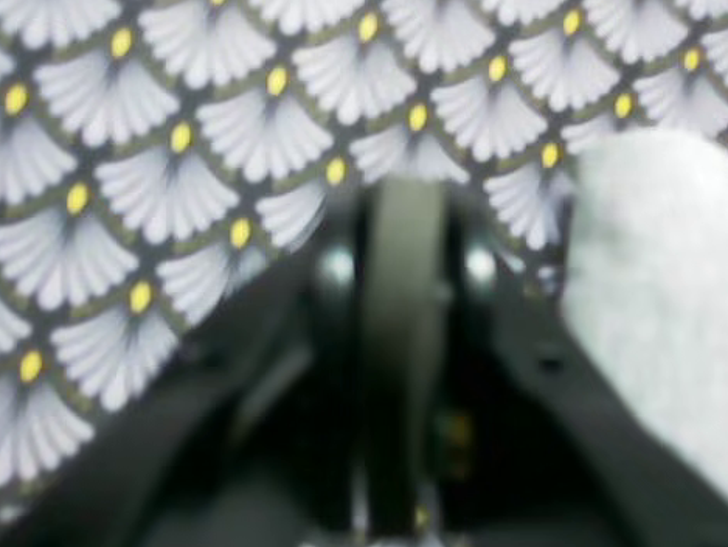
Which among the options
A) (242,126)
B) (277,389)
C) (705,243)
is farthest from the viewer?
(242,126)

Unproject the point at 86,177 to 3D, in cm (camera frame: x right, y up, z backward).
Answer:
(-6.5, 2.2, -20.0)

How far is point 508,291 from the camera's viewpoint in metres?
0.097

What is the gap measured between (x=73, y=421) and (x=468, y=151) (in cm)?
11.7

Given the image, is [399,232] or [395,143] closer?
[399,232]

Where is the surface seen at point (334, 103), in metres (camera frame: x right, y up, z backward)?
(-0.007, 0.043, -0.214)

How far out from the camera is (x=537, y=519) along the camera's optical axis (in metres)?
0.081

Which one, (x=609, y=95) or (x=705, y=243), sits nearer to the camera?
(x=705, y=243)

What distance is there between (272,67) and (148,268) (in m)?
0.059

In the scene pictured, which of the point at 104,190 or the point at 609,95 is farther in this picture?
the point at 609,95

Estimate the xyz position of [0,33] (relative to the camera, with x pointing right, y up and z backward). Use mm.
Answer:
(-86, 56, -201)

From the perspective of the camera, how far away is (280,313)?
0.093m

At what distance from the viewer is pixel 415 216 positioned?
0.104 metres

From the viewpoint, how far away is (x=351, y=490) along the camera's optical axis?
0.104 meters

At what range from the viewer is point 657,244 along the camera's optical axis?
0.615 feet

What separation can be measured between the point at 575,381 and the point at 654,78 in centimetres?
18.0

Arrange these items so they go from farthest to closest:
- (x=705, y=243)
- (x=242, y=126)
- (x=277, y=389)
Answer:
(x=242, y=126) > (x=705, y=243) > (x=277, y=389)

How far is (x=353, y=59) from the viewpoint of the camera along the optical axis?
0.713 ft

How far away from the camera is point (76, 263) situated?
19.6 centimetres

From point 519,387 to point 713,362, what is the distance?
0.117 m

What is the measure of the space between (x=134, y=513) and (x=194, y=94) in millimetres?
157

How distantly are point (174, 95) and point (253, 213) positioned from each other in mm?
35

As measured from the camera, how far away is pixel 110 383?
192mm
